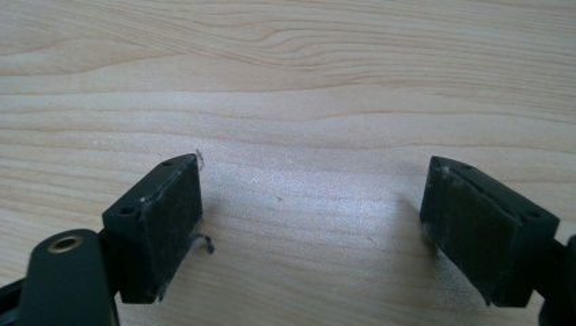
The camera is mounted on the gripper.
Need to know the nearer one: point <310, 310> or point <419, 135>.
Closer: point <310, 310>
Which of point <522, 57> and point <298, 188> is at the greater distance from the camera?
I'd go with point <522, 57>.
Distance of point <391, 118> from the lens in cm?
12.0 cm, roughly.
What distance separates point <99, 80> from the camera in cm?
Roughly 12.9 cm.
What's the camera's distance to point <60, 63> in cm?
Approximately 13.4 cm.
